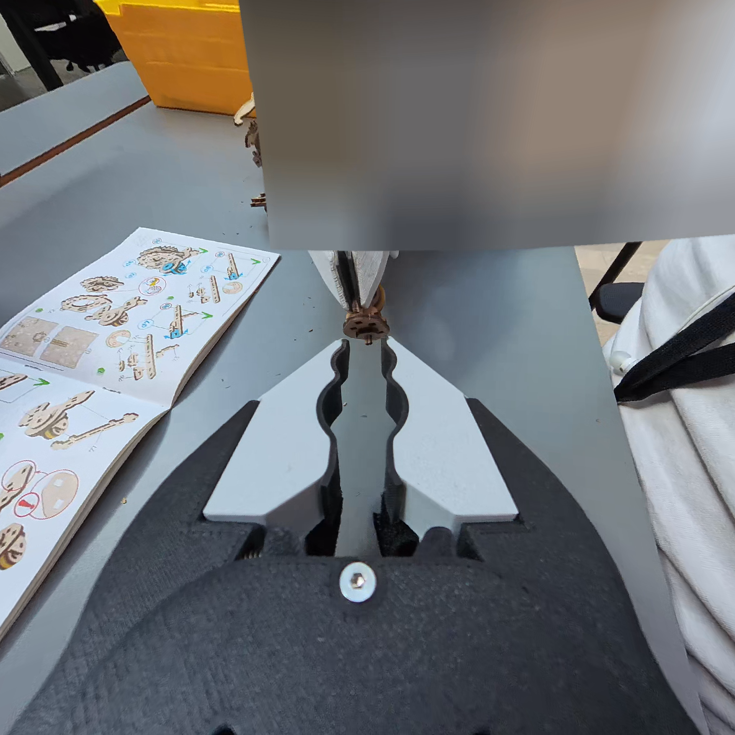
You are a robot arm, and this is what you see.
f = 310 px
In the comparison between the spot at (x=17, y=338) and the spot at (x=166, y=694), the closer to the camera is the spot at (x=166, y=694).
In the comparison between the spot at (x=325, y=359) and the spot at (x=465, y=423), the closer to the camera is the spot at (x=465, y=423).
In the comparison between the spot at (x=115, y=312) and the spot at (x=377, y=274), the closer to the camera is the spot at (x=377, y=274).
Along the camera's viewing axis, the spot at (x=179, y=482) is 7.1 centimeters out.
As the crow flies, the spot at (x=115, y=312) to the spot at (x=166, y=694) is 25.1 centimeters.
